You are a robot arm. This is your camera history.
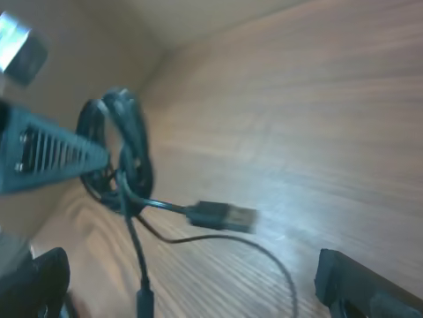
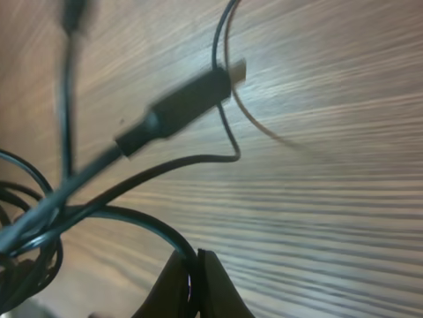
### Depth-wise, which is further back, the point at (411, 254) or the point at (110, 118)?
the point at (110, 118)

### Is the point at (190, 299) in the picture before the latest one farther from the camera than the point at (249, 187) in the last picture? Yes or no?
yes

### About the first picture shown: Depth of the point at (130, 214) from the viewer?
about 19.1 centimetres

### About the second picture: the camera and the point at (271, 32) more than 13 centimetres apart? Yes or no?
yes

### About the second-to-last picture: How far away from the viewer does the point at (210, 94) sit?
about 63.1 centimetres

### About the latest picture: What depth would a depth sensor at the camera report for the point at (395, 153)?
about 16.3 centimetres

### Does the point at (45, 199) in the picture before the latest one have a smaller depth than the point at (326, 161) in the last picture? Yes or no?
no

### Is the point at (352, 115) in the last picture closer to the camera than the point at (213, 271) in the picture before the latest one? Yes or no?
yes

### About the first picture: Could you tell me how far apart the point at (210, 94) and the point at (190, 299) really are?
about 42.0 centimetres

